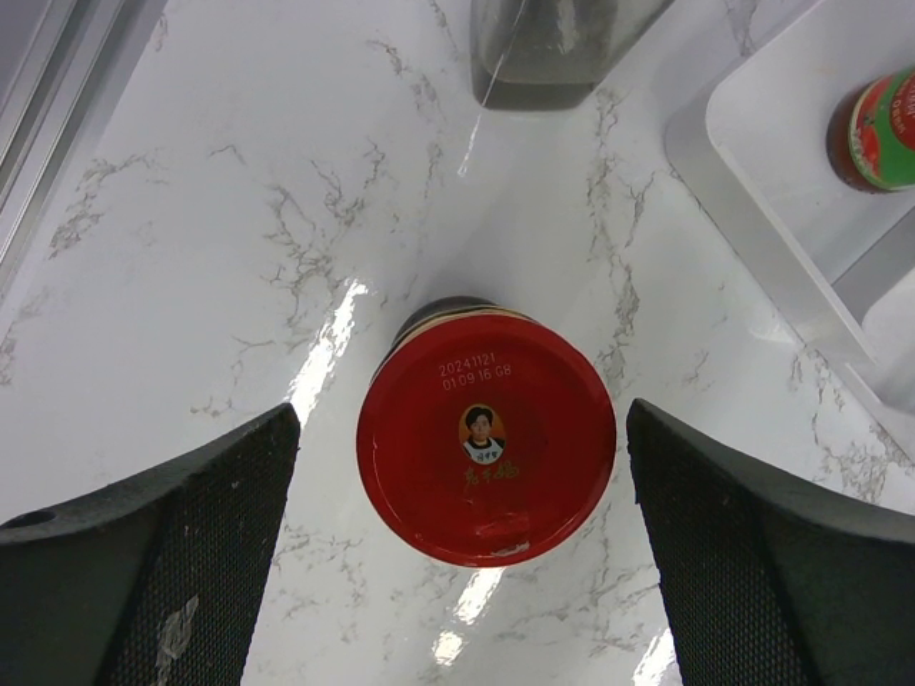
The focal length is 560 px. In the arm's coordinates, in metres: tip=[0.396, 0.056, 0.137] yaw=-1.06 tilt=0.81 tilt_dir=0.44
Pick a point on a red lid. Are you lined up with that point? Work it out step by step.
Red lid: pixel (488, 436)
Where the gripper would land, going straight down: (459, 415)
Offset right in the image ≈ 0.007 m
Offset up in the image ≈ -0.003 m
Image right, in the arm's axes = (cos(yaw), sin(yaw)) = (cos(-1.06), sin(-1.06)) = (0.489, -0.872)
Image up, in the arm's axes = (-sin(yaw), cos(yaw)) = (0.872, 0.489)
Move = offset right * image right + offset up * image up = 0.007 * (0.489, -0.872) + (-0.003) * (0.872, 0.489) = (0.001, -0.008) m
Goal = tip + move = (0.396, 0.056) + (0.001, -0.008) = (0.397, 0.048) m
Distance to move = sqrt(0.001^2 + (-0.008)^2) = 0.008 m
Lined up (within 0.02 m)? 0.008 < 0.02, so yes
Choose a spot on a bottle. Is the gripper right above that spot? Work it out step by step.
Bottle: pixel (872, 125)
Where the gripper would land, going straight down: (459, 415)
Offset right in the image ≈ 0.187 m
Offset up in the image ≈ 0.106 m
Image right, in the arm's axes = (cos(yaw), sin(yaw)) = (cos(-1.06), sin(-1.06)) = (0.489, -0.872)
Image up, in the arm's axes = (-sin(yaw), cos(yaw)) = (0.872, 0.489)
Move = offset right * image right + offset up * image up = 0.187 * (0.489, -0.872) + 0.106 * (0.872, 0.489) = (0.184, -0.111) m
Goal = tip + move = (0.396, 0.056) + (0.184, -0.111) = (0.580, -0.055) m
Distance to move = sqrt(0.184^2 + (-0.111)^2) = 0.215 m
Lined up (within 0.02 m)? 0.215 >= 0.02, so no
